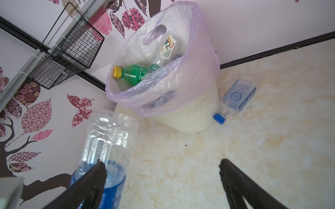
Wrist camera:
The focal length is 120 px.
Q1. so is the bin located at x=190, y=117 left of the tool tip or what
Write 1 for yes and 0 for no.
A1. 0

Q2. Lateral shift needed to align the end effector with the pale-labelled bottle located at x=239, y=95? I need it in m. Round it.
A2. 0.23 to the right

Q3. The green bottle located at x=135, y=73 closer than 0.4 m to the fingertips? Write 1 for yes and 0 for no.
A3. 1

